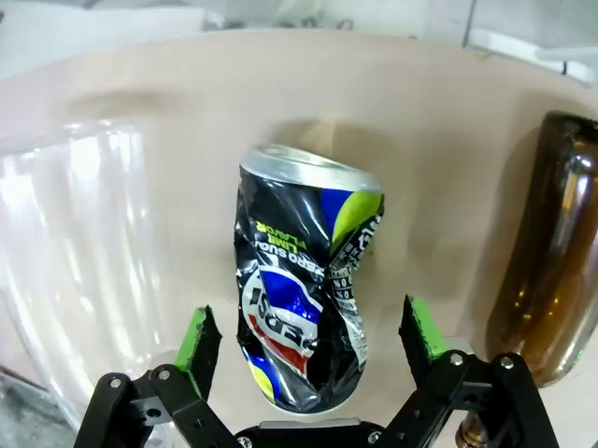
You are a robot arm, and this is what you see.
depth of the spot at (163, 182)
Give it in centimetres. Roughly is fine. 15 cm
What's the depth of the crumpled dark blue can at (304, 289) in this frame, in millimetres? 112 mm
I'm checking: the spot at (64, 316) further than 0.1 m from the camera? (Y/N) Y
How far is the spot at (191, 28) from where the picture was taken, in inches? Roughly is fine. 5 in
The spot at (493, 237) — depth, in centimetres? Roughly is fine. 14 cm
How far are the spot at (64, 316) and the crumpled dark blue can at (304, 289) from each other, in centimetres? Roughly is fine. 21 cm
